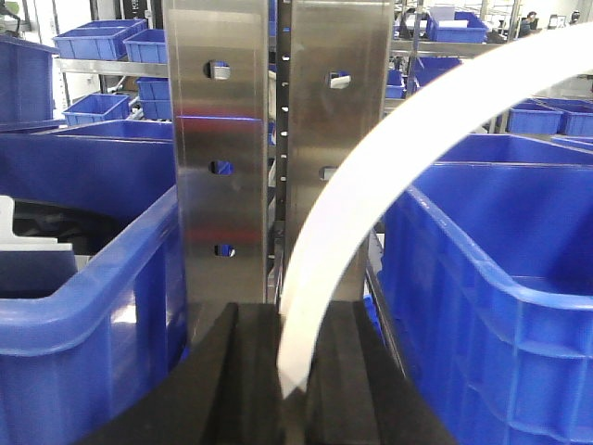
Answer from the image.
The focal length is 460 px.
- How far is it from the surface at (477, 337) over to the surface at (205, 48)?
- About 22.9 cm.
- Is the surface at (15, 45) at a shallower depth than the surface at (385, 121)? (yes/no)
- No.
- Of the surface at (205, 48) and the surface at (327, 265), which has the smaller depth?
- The surface at (327, 265).
- Camera-to-surface at (228, 232) range?
- About 25.3 cm.
- Order the surface at (477, 337) and the surface at (291, 362) by distance to the camera: which is closest?
- The surface at (291, 362).
- need distance the surface at (385, 121) to the surface at (327, 265)
- About 3.0 cm.
